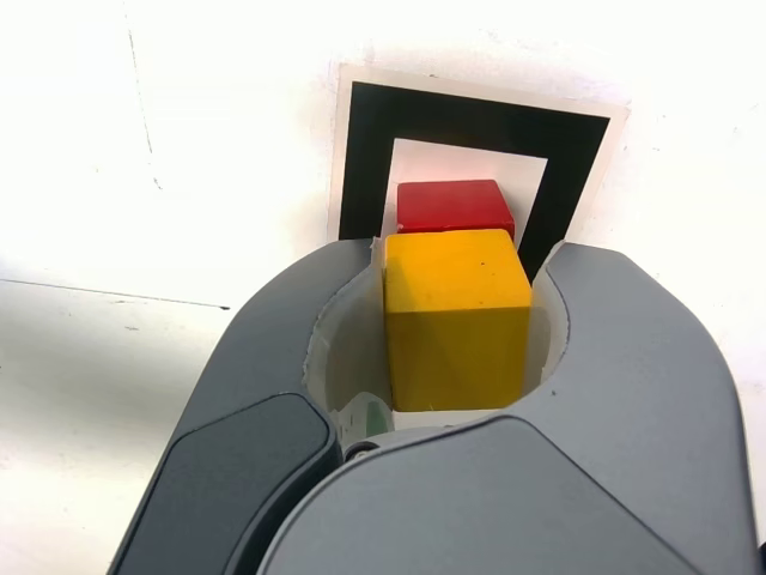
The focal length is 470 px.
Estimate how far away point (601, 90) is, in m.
0.169
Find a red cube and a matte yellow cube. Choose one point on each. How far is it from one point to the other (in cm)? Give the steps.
Red cube: pixel (429, 206), depth: about 17.3 cm
Matte yellow cube: pixel (459, 294), depth: about 12.4 cm
Gap in the image plane: about 3.2 cm
Depth gap = 17.3 - 12.4 = 4.9 cm
Straight-line distance = sqrt(gap in the image plane^2 + depth gap^2) = sqrt(3.2^2 + 4.9^2) = 5.9 cm
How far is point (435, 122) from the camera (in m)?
0.178
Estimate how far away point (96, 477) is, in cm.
31.0
